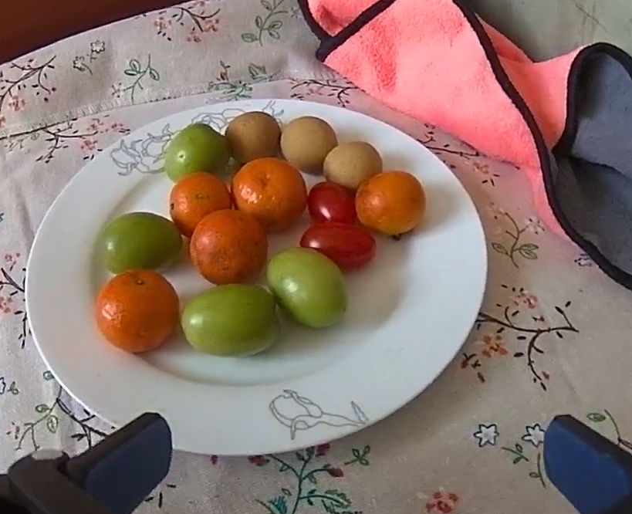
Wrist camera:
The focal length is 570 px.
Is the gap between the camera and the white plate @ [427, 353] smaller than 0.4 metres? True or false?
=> True.
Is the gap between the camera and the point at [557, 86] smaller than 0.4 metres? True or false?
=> True.
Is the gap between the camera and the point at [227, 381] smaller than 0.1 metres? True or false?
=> False.
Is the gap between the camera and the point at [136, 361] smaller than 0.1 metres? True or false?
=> False.
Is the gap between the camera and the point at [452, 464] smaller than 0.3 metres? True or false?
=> True.
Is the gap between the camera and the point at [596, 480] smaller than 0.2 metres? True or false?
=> True.
